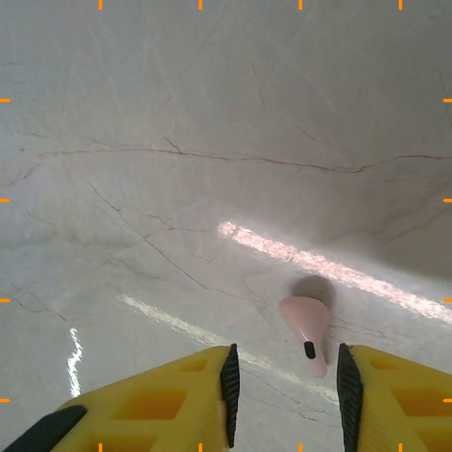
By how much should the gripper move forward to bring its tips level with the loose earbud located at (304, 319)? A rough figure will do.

3 cm

